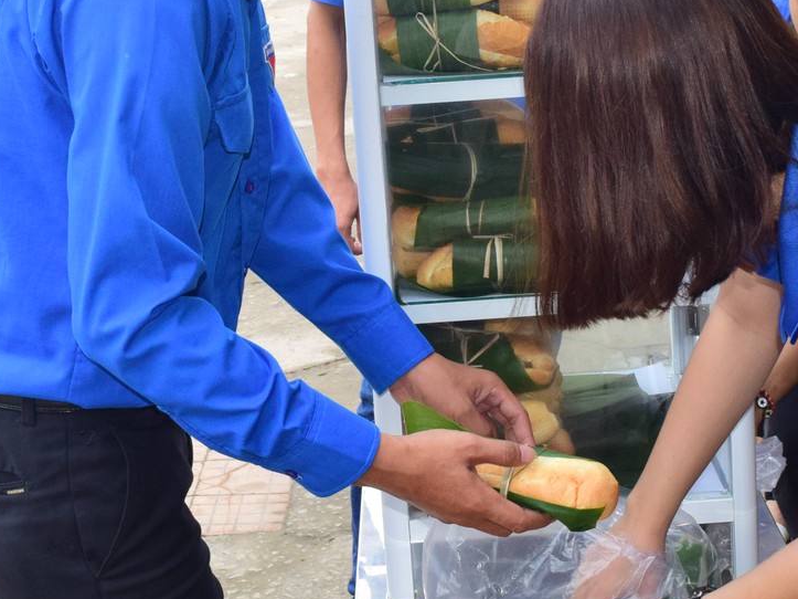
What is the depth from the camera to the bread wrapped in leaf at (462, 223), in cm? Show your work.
Edges: (391, 230), (533, 215)
Actual size parallel to the image plane ≈ 20.0 cm
Size in the image = √((533 − 391)² + (230 − 215)²) = 143 px
Focal length ≈ 1600 px
Depth = focal length × actual size ÷ size in the image = 1600 × 20.0 ÷ 143 = 223.8 cm
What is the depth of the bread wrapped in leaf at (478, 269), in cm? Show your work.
Edges: (408, 270), (535, 262)
Actual size parallel to the image plane ≈ 17.8 cm
Size in the image = √((535 − 408)² + (270 − 262)²) = 127 px
Depth = focal length × actual size ÷ size in the image = 1600 × 17.8 ÷ 127 = 224.3 cm
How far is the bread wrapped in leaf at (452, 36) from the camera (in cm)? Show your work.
Edges: (378, 42), (527, 38)
Actual size parallel to the image plane ≈ 20.3 cm
Size in the image = √((527 − 378)² + (42 − 38)²) = 149 px
Depth = focal length × actual size ÷ size in the image = 1600 × 20.3 ÷ 149 = 218.0 cm
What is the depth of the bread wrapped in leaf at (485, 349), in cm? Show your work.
Edges: (420, 326), (561, 397)
Actual size parallel to the image plane ≈ 23.0 cm
Size in the image = √((561 − 420)² + (397 − 326)²) = 158 px
Depth = focal length × actual size ÷ size in the image = 1600 × 23.0 ÷ 158 = 232.9 cm
